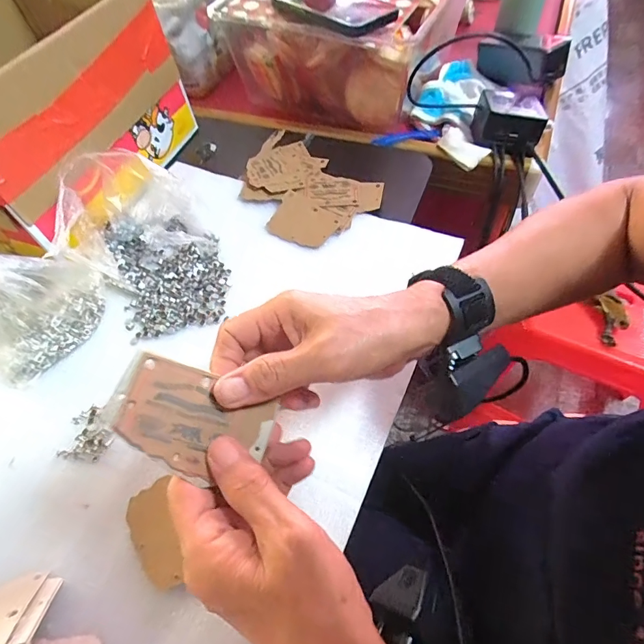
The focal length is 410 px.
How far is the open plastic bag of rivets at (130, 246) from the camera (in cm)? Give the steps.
Edge pixels: (67, 162), (214, 323)
Real size ~ 20.8 cm
Size in the image = sqrt((214 - 67)**2 + (323 - 162)**2) = 218 px
Depth = focal length * real size / size in the image = 410 * 20.8 / 218 = 39.1 cm
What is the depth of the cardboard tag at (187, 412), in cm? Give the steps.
Edge pixels: (114, 390), (263, 455)
Real size ~ 8.7 cm
Size in the image = sqrt((263 - 114)**2 + (455 - 390)**2) = 163 px
Depth = focal length * real size / size in the image = 410 * 8.7 / 163 = 21.9 cm
